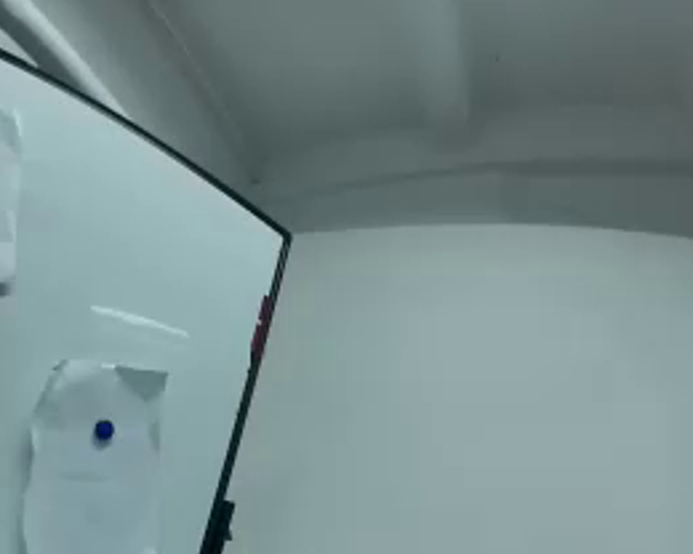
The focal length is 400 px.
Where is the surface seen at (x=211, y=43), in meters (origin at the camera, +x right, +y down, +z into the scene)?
(-0.701, -1.460, 2.360)

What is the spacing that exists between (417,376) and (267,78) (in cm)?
201.4

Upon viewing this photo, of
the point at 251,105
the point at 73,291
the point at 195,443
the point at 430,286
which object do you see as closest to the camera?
the point at 73,291

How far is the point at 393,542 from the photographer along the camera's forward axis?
1259mm

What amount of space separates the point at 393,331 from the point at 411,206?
0.859 m

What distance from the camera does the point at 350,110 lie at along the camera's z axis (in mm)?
2674

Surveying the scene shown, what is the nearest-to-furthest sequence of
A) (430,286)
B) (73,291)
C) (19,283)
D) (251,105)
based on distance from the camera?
(19,283)
(73,291)
(430,286)
(251,105)

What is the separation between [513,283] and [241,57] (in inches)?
77.58

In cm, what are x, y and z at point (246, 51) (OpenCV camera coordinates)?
(-50.8, -138.9, 241.3)

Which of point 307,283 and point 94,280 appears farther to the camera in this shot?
point 307,283

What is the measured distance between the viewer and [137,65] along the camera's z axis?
1.988 m

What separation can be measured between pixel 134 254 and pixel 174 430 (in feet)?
0.999

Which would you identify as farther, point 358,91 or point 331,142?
point 331,142

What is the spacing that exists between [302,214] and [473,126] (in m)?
1.162

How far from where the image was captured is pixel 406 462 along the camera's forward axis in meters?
1.436

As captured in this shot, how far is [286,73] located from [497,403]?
7.088 ft

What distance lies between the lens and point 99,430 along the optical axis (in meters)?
0.469

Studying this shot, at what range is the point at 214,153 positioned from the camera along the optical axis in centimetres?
268.3

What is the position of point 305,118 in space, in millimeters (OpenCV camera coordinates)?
(-229, -1055, 2776)

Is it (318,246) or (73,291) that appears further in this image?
(318,246)

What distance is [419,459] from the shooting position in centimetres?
143.4

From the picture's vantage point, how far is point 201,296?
0.695 m

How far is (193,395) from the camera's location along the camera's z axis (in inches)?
24.27
